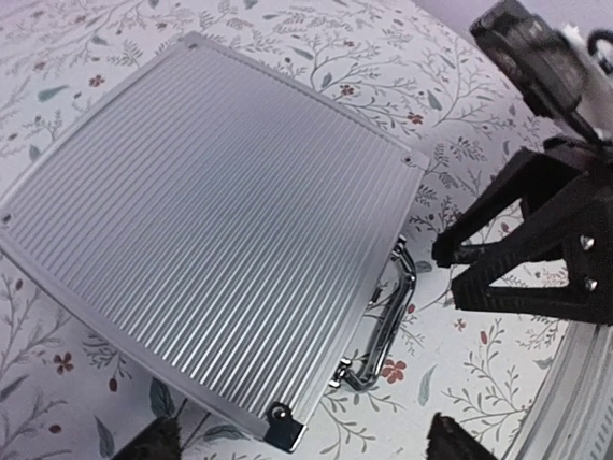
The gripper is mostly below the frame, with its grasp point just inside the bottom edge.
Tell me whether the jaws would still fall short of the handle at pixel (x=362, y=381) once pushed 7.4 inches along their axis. nope
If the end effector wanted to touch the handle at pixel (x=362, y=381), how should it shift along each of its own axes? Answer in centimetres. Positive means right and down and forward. 3.8, 8.4, 10.6
